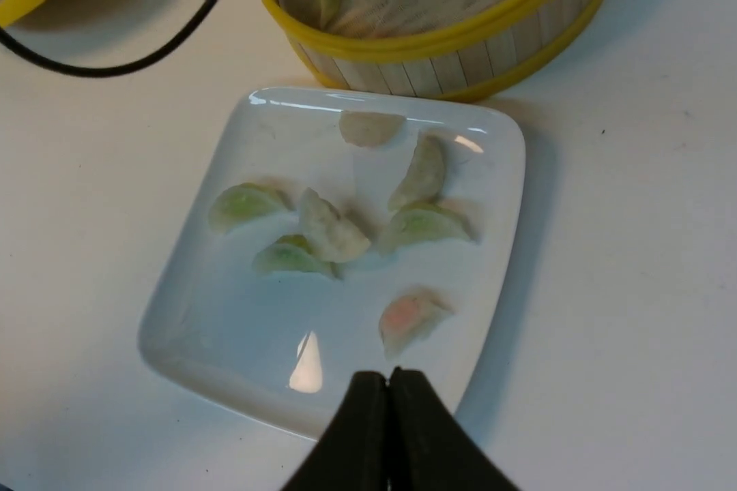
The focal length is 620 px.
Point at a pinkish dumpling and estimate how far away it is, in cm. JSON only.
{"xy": [405, 318], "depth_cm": 38.6}
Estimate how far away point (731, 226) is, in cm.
34.7
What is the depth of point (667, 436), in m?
0.326
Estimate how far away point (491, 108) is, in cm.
42.4
